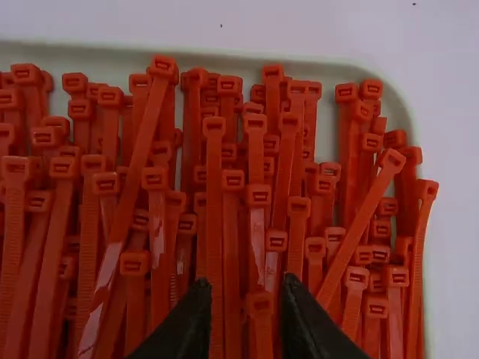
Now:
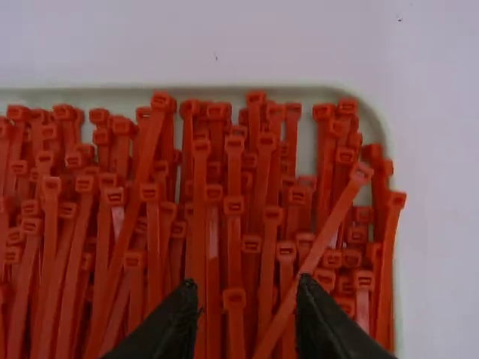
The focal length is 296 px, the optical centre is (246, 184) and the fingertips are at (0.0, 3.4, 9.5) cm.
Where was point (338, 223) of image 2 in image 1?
[369, 215]
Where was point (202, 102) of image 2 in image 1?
[209, 73]
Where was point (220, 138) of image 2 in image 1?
[233, 117]
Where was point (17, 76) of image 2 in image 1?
out of view
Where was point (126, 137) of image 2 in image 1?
[114, 110]
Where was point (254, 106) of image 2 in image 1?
[273, 81]
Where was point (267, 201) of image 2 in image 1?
[290, 190]
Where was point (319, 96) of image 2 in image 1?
[339, 75]
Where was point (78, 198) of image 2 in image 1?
[52, 186]
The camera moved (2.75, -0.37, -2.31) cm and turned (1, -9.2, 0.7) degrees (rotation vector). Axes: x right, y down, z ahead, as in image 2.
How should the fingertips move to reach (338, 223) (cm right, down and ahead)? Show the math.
Same point in image 1: (369, 215)
Lens distortion: small
Corrected for the turn = (369, 215) rotated by (-1, 9.2, -0.7) degrees = (430, 221)
Shift in x = 430 - 338 = 92 px
Pixels from centre = 430 - 246 = 184 px
Depth = (focal length × move right - pixels from centre × move ahead) / shift = (296 × 2.75 - 184 × (-2.31)) / 92 = (814 - (-425.04)) / 92 = 1239.04 / 92 = 13.5 cm
Right of the camera = (x - centre x) × depth / focal length = (338 - 246) × 13.5 / 296 = 4.2 cm
Down from the camera = (y - centre y) × depth / focal length = (223 - 184) × 13.5 / 296 = 1.8 cm
Offset = (right, down, depth) - fingertips = (4.2, 1.8, 13.5) - (0.0, 3.4, 9.5) = (4.2, -1.6, 4.0) cm
Would closing now pinch that exact spot? no
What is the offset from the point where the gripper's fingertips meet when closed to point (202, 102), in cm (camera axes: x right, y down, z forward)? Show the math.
Same point in image 1: (209, 73)
Lens distortion: small
Corrected for the turn = (209, 73) rotated by (-1, 9.2, -0.7) degrees = (256, 80)
Shift in x = 256 - 202 = 54 px
Pixels from centre = 256 - 246 = 10 px
Depth = (focal length × move right - pixels from centre × move ahead) / shift = (296 × 2.75 - 10 × (-2.31)) / 54 = (814 - (-23.1)) / 54 = 837.1 / 54 = 15.5 cm
Right of the camera = (x - centre x) × depth / focal length = (202 - 246) × 15.5 / 296 = -2.3 cm
Down from the camera = (y - centre y) × depth / focal length = (102 - 184) × 15.5 / 296 = -4.3 cm
Offset = (right, down, depth) - fingertips = (-2.3, -4.3, 15.5) - (0.0, 3.4, 9.5) = (-2.3, -7.7, 6.0) cm
Would closing now pinch that exact spot? no
